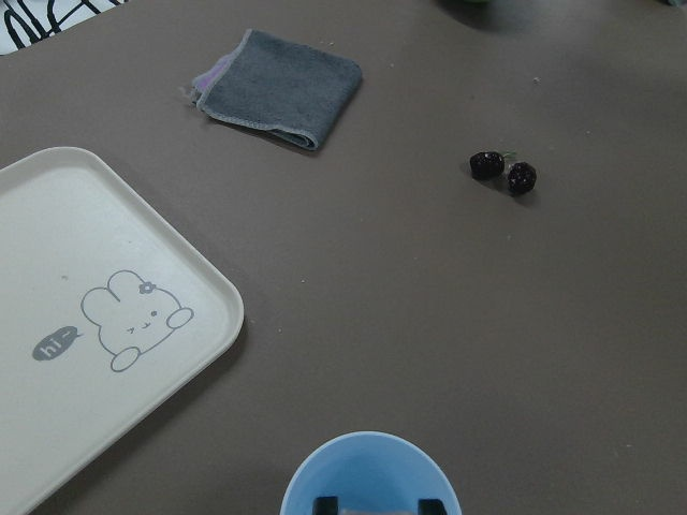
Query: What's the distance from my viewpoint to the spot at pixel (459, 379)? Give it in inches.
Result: It's about 13.1in away.
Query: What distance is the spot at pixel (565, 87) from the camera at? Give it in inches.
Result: It's roughly 20.7in from the lens.
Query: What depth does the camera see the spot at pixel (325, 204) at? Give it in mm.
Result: The spot at pixel (325, 204) sits about 401mm away.
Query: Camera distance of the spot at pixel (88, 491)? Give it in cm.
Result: Around 27.1cm.
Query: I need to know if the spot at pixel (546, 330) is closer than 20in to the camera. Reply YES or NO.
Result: YES
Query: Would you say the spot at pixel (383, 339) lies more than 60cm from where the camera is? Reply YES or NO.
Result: NO
